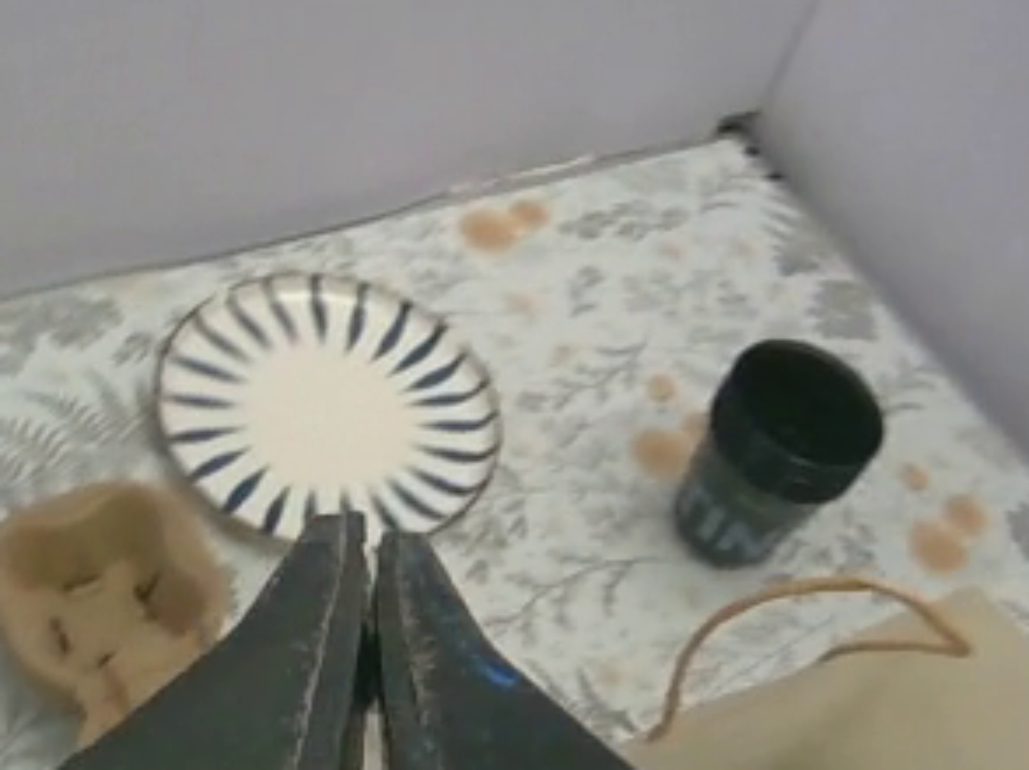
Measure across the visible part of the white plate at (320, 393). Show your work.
Actual size ~ 20.2 cm
Edge pixels: (159, 406), (495, 406)
Size in the image = 495 - 159 = 336 px
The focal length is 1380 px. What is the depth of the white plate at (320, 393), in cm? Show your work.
Depth = focal length * actual size / size in the image = 1380 * 20.2 / 336 = 83.0 cm
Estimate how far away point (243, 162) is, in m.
0.855
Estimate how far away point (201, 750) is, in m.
0.083
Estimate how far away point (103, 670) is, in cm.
62.3
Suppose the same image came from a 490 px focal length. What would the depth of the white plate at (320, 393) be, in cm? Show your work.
Depth = focal length * actual size / size in the image = 490 * 20.2 / 336 = 29.5 cm
